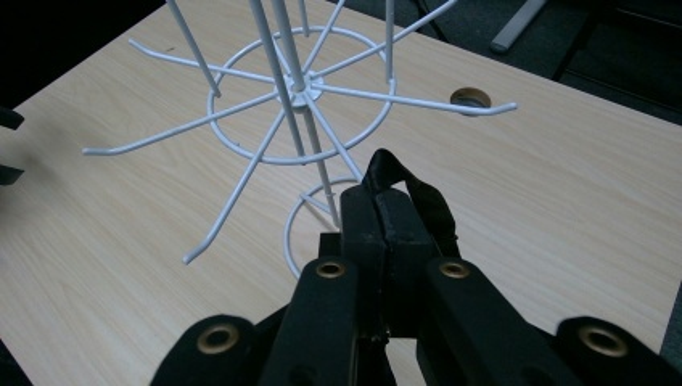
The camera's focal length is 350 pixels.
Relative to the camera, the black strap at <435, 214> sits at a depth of 11 cm.
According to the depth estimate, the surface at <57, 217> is 41 cm from the camera.
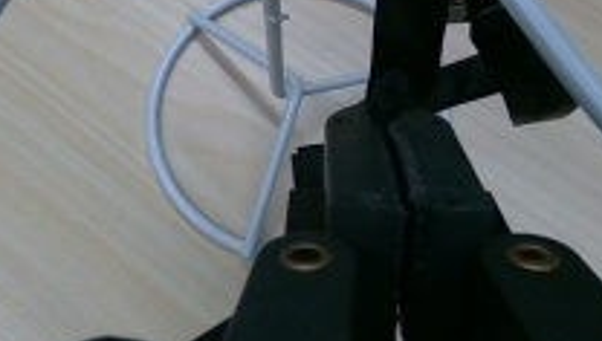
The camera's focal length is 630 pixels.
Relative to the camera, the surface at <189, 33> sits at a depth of 30 cm.
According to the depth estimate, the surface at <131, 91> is 29 cm from the camera.
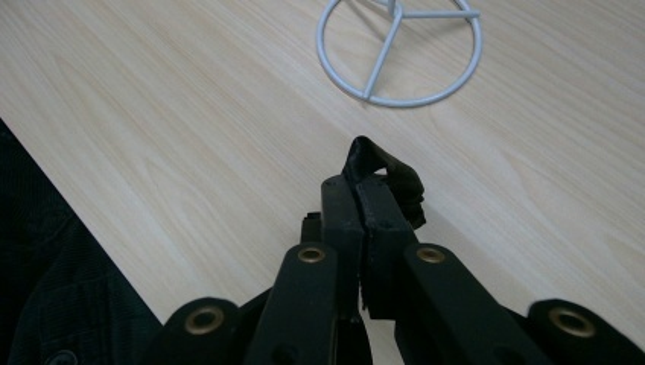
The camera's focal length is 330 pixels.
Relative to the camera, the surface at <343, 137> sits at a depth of 26 cm.
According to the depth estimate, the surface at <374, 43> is 28 cm from the camera.
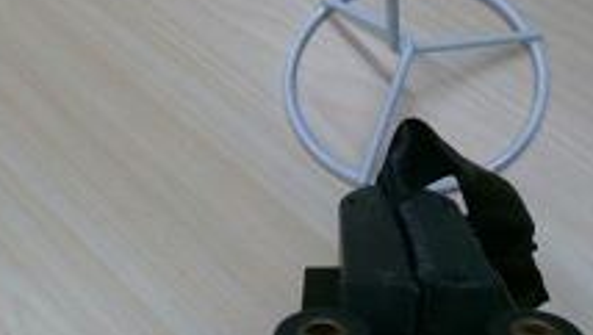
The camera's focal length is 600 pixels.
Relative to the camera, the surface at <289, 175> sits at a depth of 31 cm.
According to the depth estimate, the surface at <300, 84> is 33 cm from the camera.
